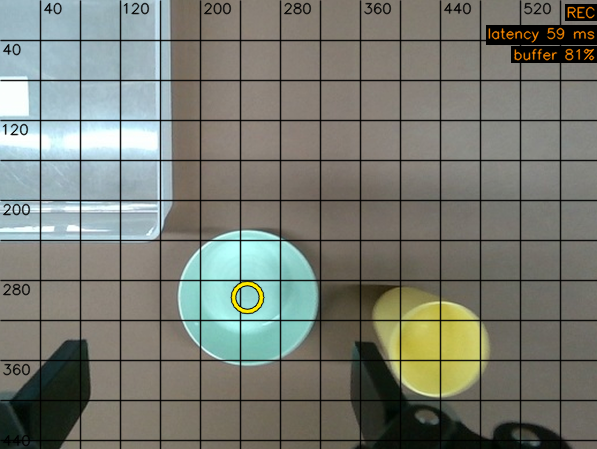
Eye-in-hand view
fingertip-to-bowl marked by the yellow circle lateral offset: Right 0.01 metres.
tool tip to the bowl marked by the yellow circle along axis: 0.26 metres.
